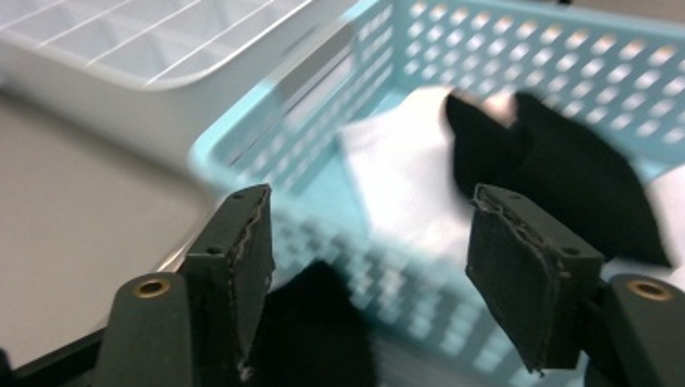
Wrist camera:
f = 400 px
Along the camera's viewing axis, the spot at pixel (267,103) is 0.203 meters out.
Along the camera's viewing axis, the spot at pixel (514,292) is 0.083 meters out.
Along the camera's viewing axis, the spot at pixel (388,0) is 0.275 meters out.
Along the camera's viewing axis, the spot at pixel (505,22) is 0.259 meters out.
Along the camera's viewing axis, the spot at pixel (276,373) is 0.167 meters out.
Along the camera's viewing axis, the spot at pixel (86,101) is 0.274 meters out.
